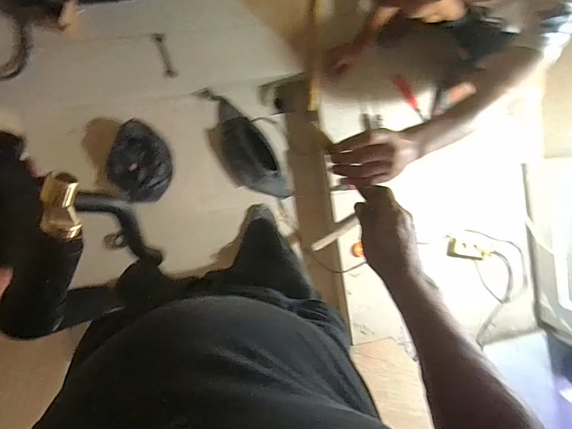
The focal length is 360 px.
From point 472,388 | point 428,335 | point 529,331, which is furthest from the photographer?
point 529,331

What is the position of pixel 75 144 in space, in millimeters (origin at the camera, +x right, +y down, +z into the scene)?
(-717, -238, 1218)

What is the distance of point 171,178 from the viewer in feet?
4.205

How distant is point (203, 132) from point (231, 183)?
20.6cm

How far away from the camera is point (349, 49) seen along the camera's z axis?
120.7 cm

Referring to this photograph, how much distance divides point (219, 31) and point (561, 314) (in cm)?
157.4

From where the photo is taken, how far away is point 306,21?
1215 mm

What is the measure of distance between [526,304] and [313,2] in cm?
138.1

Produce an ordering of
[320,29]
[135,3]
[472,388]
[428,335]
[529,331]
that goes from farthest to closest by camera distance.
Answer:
[529,331] > [320,29] > [135,3] > [428,335] > [472,388]

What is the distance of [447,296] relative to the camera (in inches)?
55.02

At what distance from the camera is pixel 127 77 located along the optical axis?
116.4 centimetres

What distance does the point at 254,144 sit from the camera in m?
1.286

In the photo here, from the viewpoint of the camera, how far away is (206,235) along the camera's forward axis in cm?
132.5

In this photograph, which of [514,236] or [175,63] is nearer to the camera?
[175,63]

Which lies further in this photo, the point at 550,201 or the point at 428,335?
the point at 550,201

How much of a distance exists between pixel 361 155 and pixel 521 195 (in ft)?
3.961

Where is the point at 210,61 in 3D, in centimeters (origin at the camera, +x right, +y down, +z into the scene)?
(-25.2, -51.2, 119.6)

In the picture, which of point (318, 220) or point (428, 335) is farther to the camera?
point (318, 220)

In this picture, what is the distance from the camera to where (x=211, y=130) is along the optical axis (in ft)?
4.267

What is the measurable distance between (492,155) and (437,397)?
1.352m

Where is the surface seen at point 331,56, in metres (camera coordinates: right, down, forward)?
(0.158, -0.545, 1.234)

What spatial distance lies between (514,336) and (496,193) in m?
0.573

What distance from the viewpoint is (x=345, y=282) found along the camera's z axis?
51.38 inches
